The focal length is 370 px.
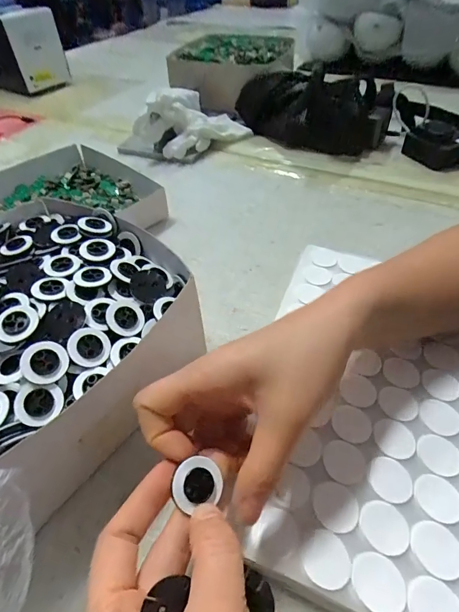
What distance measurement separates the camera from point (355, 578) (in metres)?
0.202

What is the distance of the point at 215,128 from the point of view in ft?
2.016

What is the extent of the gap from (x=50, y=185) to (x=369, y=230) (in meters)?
0.438

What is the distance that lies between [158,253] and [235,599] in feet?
0.766

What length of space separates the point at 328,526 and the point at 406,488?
56 mm

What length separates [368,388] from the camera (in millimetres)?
284

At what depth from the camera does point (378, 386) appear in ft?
0.938

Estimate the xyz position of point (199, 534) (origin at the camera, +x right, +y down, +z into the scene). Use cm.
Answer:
(-1.3, 10.2, 16.6)

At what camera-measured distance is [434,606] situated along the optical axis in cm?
19.3

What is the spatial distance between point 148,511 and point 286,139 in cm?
75.4

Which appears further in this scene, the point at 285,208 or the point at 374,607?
the point at 285,208

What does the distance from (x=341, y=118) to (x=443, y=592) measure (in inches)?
27.26

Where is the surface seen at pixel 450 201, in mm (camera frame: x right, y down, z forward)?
(291, -138, 491)

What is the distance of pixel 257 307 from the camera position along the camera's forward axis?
14.98 inches

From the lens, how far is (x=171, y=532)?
0.594 feet

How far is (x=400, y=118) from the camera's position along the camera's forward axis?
669 millimetres

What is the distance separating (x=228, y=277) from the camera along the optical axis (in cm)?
41.3

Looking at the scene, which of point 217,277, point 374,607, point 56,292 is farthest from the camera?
point 217,277

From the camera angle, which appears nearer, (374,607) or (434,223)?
(374,607)

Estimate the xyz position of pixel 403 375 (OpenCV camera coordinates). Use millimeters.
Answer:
(136, 54, 292)

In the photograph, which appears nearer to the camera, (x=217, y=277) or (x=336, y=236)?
(x=217, y=277)

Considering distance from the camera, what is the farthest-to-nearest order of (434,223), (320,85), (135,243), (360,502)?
(320,85) → (434,223) → (135,243) → (360,502)

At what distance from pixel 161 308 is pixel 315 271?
0.174m
